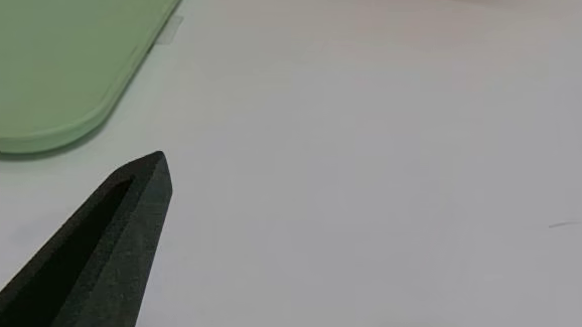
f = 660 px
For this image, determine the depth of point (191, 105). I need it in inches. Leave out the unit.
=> 12.0
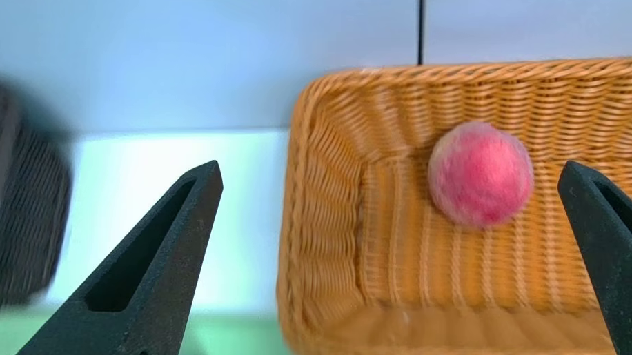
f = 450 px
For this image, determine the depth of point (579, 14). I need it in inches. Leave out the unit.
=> 10.3
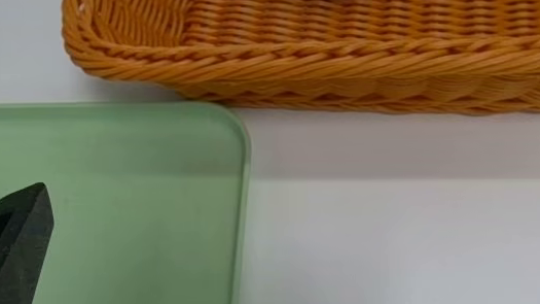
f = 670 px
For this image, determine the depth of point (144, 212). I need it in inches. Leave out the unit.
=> 14.5
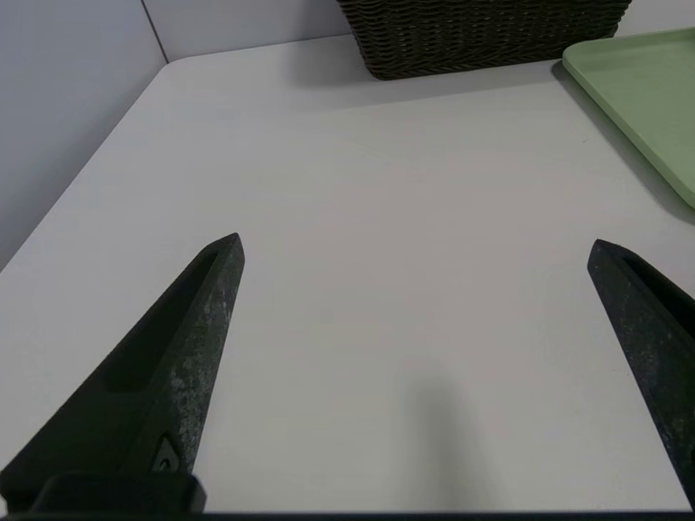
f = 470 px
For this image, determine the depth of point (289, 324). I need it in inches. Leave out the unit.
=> 9.4
